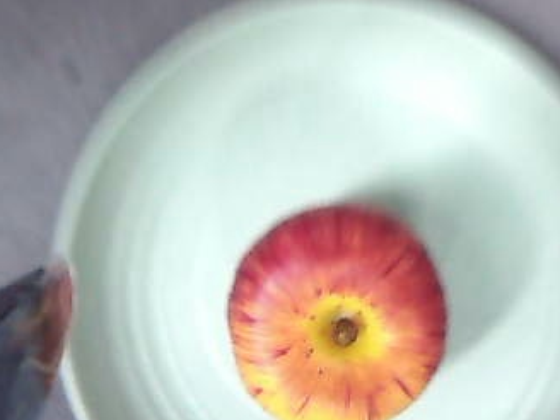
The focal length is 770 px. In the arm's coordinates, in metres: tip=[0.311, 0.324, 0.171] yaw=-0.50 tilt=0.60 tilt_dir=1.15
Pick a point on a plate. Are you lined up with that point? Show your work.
Plate: pixel (284, 120)
Spot straight below the gripper: (343, 291)
Gap right in the image ≈ -0.024 m
Gap up in the image ≈ 0.063 m
Image right, in the arm's axes = (cos(yaw), sin(yaw)) = (cos(-0.50), sin(-0.50)) = (0.878, -0.479)
Image up, in the arm's axes = (-sin(yaw), cos(yaw)) = (0.479, 0.878)
Move = gap right × image right + gap up × image up = -0.024 × (0.878, -0.479) + 0.063 × (0.479, 0.878) = (0.009, 0.067) m
Target = tip + move = (0.311, 0.324) + (0.009, 0.067) = (0.320, 0.391) m
Distance to move = √(0.009² + 0.067²) = 0.068 m
Lined up (within 0.02 m)? 0.068 ≥ 0.02, so no
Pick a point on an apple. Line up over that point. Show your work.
Apple: pixel (338, 318)
Spot straight below the gripper: (343, 291)
Gap right in the image ≈ -0.002 m
Gap up in the image ≈ -0.008 m
Image right, in the arm's axes = (cos(yaw), sin(yaw)) = (cos(-0.50), sin(-0.50)) = (0.878, -0.479)
Image up, in the arm's axes = (-sin(yaw), cos(yaw)) = (0.479, 0.878)
Move = gap right × image right + gap up × image up = -0.002 × (0.878, -0.479) + (-0.008) × (0.479, 0.878) = (-0.006, -0.006) m
Target = tip + move = (0.311, 0.324) + (-0.006, -0.006) = (0.305, 0.318) m
Distance to move = √((-0.006)² + (-0.006)²) = 0.008 m
Already lined up (within 0.02 m)? 0.008 < 0.02, so yes
